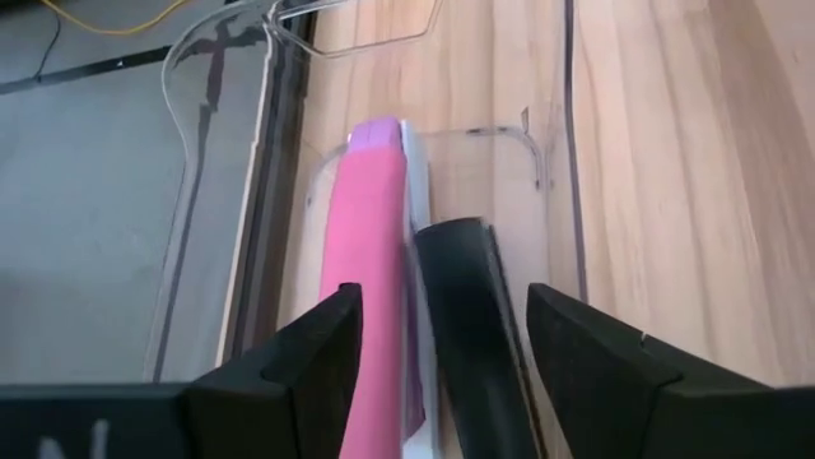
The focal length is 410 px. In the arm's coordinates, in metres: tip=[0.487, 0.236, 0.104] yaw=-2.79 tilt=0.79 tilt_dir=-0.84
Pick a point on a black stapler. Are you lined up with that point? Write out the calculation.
Black stapler: pixel (465, 318)
Going straight down, the gripper lands at: (485, 330)
Gap right in the image ≈ -0.008 m
Gap up in the image ≈ 0.005 m
Image right, in the arm's axes = (cos(yaw), sin(yaw)) = (cos(-2.79), sin(-2.79)) = (-0.939, -0.344)
Image up, in the arm's axes = (-sin(yaw), cos(yaw)) = (0.344, -0.939)
Move = gap right * image right + gap up * image up = -0.008 * (-0.939, -0.344) + 0.005 * (0.344, -0.939) = (0.009, -0.002) m
New position = tip + move = (0.487, 0.236) + (0.009, -0.002) = (0.496, 0.234) m
Length of the move = sqrt(0.009^2 + (-0.002)^2) = 0.009 m
Lined up (within 0.02 m)? 0.009 < 0.02, so yes
